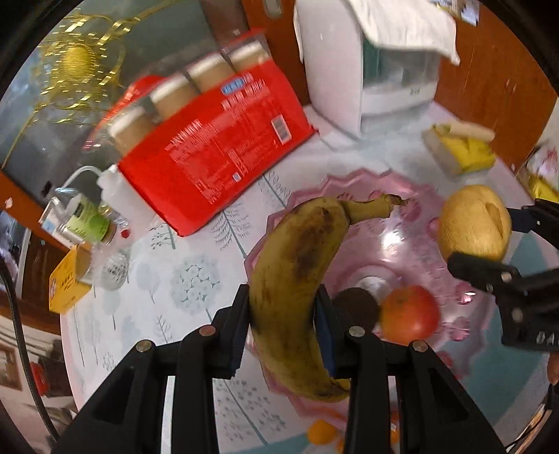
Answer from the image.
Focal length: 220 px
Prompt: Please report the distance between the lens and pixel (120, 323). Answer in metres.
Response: 0.276 meters

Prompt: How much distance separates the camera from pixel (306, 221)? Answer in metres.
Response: 0.107 meters

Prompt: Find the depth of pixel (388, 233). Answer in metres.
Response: 0.246 meters

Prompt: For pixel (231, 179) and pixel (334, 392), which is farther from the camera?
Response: pixel (231, 179)

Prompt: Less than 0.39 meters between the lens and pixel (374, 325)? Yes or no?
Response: yes

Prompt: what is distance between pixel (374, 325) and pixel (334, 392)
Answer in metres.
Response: 0.099 meters

